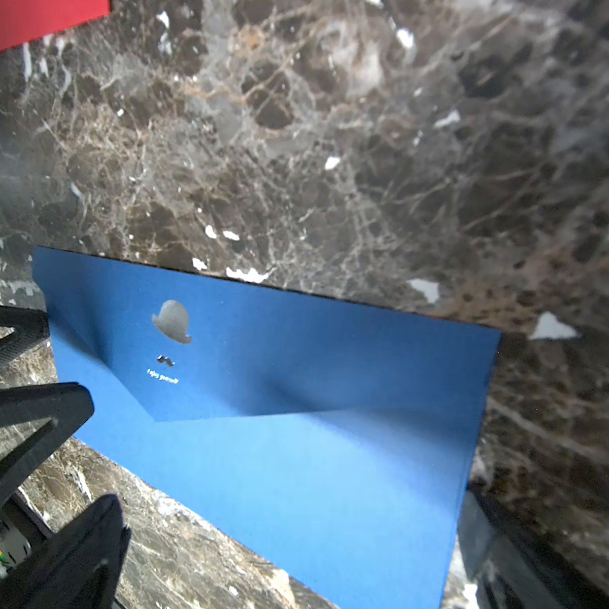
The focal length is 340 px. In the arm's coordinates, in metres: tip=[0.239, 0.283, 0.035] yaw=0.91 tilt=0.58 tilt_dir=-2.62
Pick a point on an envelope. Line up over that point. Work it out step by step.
Envelope: pixel (283, 420)
Spot straight below the gripper: (330, 456)
Offset right in the picture ≈ -0.018 m
Offset up in the picture ≈ 0.007 m
Picture right, in the arm's axes = (cos(yaw), sin(yaw)) = (cos(0.91), sin(0.91)) = (0.614, 0.790)
Picture up, in the arm's axes = (-sin(yaw), cos(yaw)) = (-0.790, 0.614)
Move = offset right × picture right + offset up × picture up = -0.018 × (0.614, 0.790) + 0.007 × (-0.790, 0.614) = (-0.017, -0.010) m
Target = tip + move = (0.239, 0.283) + (-0.017, -0.010) = (0.222, 0.273) m
Length of the move = √((-0.017)² + (-0.010)²) = 0.01972 m
Lined up to begin with (within 0.02 m)? 0.01972 < 0.02, so yes
